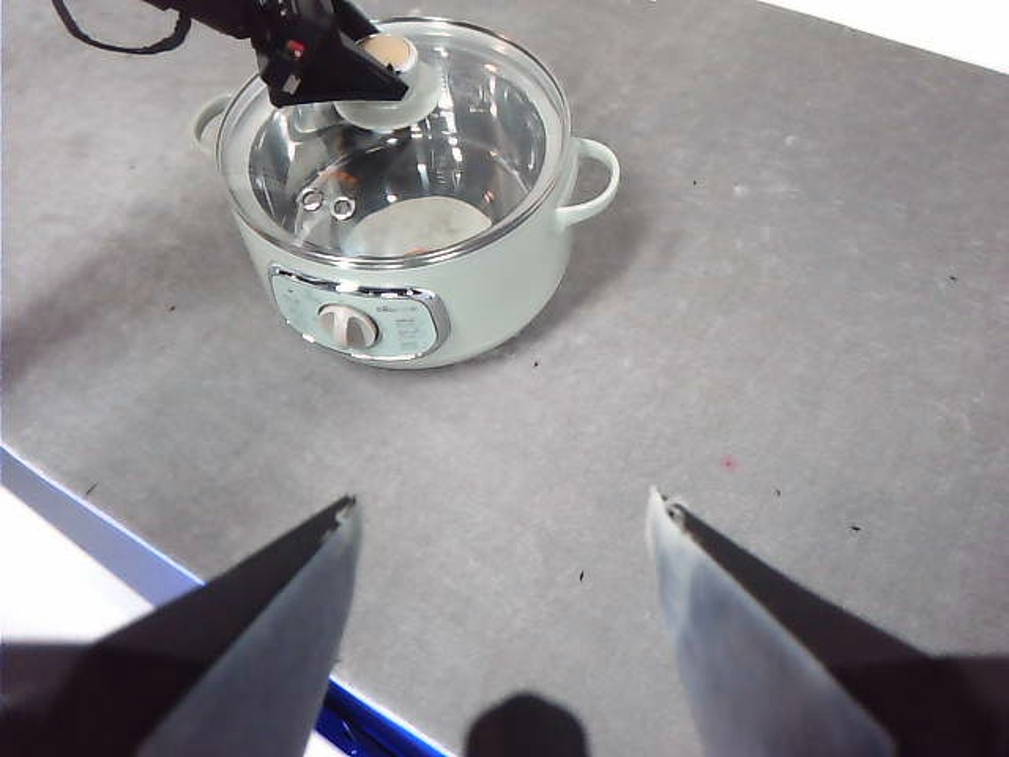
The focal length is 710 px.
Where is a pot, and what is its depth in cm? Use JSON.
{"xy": [401, 287], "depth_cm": 43.8}
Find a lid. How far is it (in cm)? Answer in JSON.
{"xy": [349, 196], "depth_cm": 56.9}
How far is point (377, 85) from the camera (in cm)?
42.5
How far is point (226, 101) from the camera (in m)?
0.525
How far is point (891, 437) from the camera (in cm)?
50.7
